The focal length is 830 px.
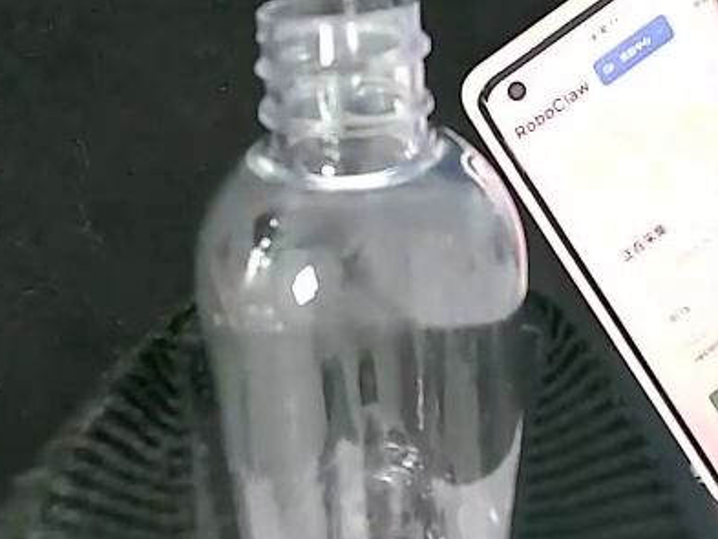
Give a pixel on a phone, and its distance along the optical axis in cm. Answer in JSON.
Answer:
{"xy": [678, 221], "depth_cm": 22.8}

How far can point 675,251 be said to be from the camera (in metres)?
0.23

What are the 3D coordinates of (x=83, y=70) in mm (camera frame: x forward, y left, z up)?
(201, 66, 48)

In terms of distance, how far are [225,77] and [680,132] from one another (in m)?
0.12

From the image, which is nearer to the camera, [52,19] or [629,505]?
[629,505]

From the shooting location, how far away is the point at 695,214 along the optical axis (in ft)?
0.75

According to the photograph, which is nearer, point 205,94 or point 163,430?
point 163,430

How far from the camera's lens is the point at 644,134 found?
22.0 cm

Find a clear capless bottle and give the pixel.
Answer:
[349,256]

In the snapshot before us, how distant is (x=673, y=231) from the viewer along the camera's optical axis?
22.8cm

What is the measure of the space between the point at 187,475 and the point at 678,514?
0.06m

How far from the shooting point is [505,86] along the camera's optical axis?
211mm

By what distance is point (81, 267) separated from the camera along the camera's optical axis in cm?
21.3

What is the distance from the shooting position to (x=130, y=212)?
0.691ft

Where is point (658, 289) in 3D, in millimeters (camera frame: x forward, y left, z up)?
(232, -85, -6)

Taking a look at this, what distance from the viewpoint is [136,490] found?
0.10m

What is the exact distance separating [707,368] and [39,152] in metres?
0.19
